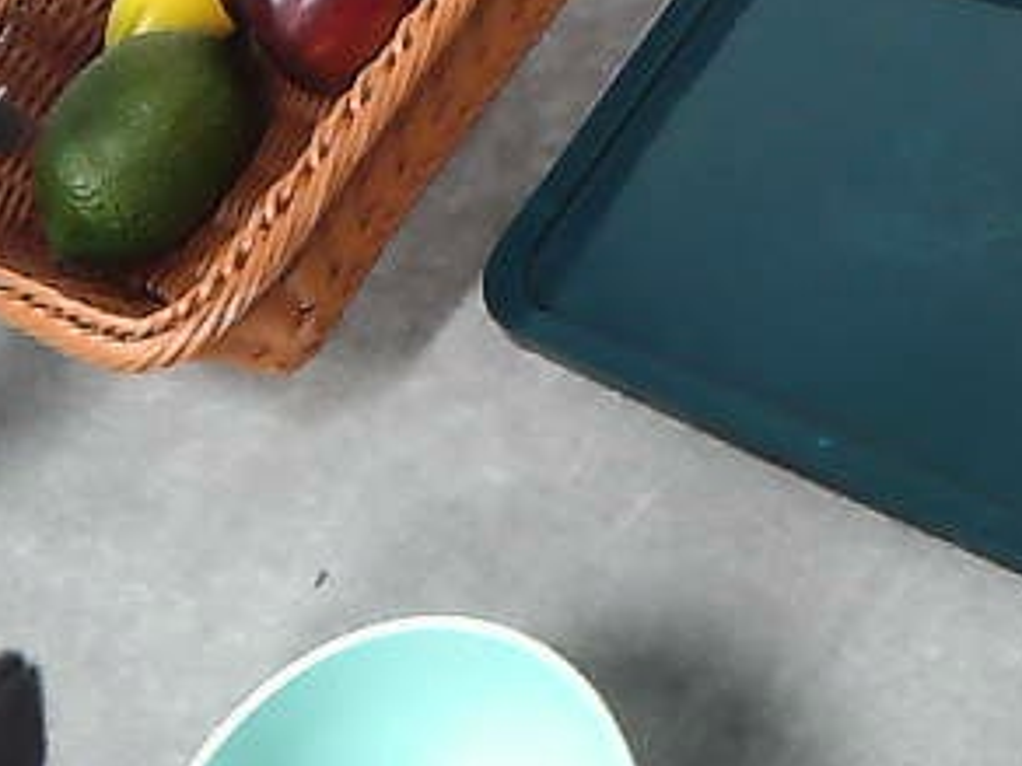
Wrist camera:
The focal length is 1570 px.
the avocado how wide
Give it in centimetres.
6.7 cm
